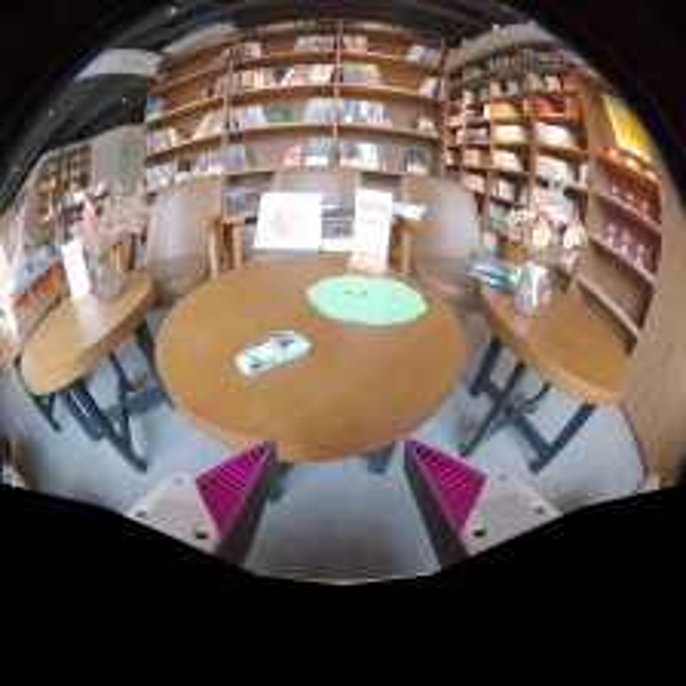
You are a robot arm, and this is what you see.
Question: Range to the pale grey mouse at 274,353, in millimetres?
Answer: 384 millimetres

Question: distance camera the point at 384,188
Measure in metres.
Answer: 2.107 metres

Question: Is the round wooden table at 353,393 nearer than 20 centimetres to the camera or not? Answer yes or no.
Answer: No

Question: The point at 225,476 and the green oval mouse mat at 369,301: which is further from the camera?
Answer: The green oval mouse mat at 369,301

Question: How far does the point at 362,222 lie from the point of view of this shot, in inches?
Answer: 25.4 inches

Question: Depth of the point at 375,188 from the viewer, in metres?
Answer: 2.100 metres

